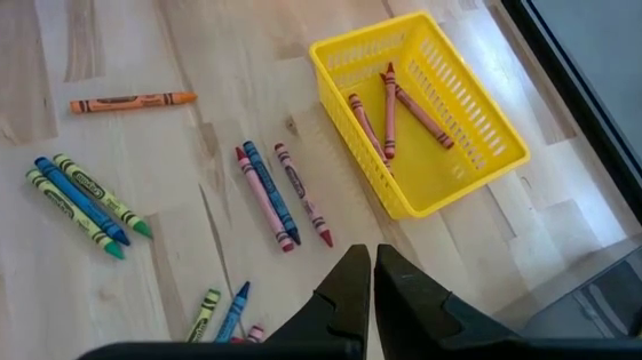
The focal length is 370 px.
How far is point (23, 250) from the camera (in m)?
0.247
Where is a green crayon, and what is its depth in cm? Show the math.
Location: (76, 173)
Endpoints: (55, 156), (151, 235)
Apparent size = sqrt((151 - 55)^2 + (235 - 156)^2) = 124 px
Physical size ≈ 9.3 cm
Distance = focal length * physical size / apparent size = 370 * 9.3 / 124 = 27.8 cm
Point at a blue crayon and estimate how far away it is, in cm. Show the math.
Location: (53, 173)
Endpoints: (37, 159), (128, 245)
Apparent size = sqrt((128 - 37)^2 + (245 - 159)^2) = 125 px
Physical size ≈ 9.1 cm
Distance = focal length * physical size / apparent size = 370 * 9.1 / 125 = 26.9 cm
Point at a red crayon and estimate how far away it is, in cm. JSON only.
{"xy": [419, 113], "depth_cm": 32.9}
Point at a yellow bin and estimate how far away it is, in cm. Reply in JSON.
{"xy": [440, 173], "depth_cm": 31.9}
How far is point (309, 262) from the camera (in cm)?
27.7
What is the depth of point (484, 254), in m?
0.304
